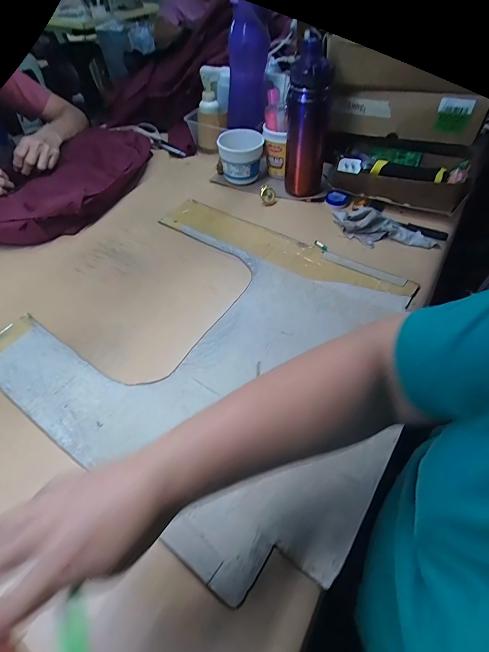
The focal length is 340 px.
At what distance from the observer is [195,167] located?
0.759 metres

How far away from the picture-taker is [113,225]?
63.9cm

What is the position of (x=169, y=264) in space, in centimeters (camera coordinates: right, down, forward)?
(-12.6, -10.4, 56.8)

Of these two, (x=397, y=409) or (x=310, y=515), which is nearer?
(x=397, y=409)

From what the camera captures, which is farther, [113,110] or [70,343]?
[113,110]

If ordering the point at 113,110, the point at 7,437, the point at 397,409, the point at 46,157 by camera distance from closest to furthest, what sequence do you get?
1. the point at 397,409
2. the point at 7,437
3. the point at 46,157
4. the point at 113,110

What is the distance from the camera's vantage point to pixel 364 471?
13.51 inches

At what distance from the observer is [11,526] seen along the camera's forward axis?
21.4 cm

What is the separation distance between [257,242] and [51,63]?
243.7 cm

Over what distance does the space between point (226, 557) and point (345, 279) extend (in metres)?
0.408

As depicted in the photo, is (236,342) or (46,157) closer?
(236,342)

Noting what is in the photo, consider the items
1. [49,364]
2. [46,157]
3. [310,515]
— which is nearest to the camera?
[310,515]

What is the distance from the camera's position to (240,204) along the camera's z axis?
2.192 ft

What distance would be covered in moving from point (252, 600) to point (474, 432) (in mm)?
242

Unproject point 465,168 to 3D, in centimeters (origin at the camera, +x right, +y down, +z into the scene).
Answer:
(37.1, -26.4, 56.4)

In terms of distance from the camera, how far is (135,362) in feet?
1.469

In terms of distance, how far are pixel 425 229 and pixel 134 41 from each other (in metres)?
1.050

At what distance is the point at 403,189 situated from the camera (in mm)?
594

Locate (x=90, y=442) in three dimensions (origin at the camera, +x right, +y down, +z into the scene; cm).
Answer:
(-17.5, 13.3, 38.4)

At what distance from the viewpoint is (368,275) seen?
0.521 meters

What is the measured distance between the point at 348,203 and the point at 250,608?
617 millimetres

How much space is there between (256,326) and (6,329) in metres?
0.361

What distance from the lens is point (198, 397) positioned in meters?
0.413
